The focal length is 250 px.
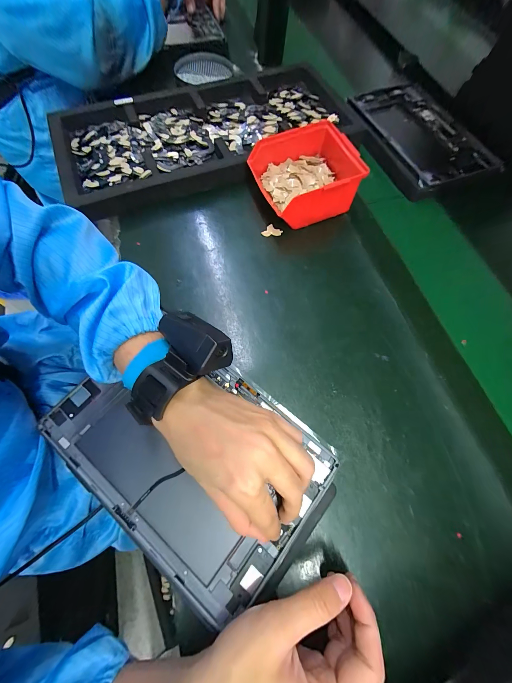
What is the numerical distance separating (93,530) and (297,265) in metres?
0.487

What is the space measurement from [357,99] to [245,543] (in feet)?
2.347

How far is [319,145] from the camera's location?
0.385 metres

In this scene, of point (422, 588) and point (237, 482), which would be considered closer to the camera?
point (237, 482)

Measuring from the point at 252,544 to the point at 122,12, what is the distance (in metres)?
0.797

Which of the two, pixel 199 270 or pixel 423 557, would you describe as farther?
pixel 199 270

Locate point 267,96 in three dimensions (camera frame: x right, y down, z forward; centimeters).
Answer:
(2.2, -46.5, 47.6)

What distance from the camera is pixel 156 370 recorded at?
210 mm

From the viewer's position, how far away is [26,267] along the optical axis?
0.234 metres

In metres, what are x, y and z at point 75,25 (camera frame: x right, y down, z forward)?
(-0.291, -0.511, 0.405)

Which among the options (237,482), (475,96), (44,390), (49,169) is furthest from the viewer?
(49,169)

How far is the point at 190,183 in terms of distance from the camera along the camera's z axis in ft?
1.234

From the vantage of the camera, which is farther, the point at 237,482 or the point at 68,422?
the point at 68,422

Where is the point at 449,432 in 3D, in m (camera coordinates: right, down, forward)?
(0.217, 0.102, 0.282)

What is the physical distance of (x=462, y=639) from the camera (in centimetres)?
21.7

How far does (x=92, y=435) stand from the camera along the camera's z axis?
0.252 m

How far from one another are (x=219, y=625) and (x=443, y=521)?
0.754 ft

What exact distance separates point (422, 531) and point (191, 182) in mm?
518

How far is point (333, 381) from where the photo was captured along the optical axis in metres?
0.304

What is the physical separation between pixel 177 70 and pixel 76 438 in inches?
26.65

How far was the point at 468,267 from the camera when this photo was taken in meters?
0.362

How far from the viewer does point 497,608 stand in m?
0.225

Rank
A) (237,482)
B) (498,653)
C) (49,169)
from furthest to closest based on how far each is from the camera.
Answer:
(49,169) → (498,653) → (237,482)
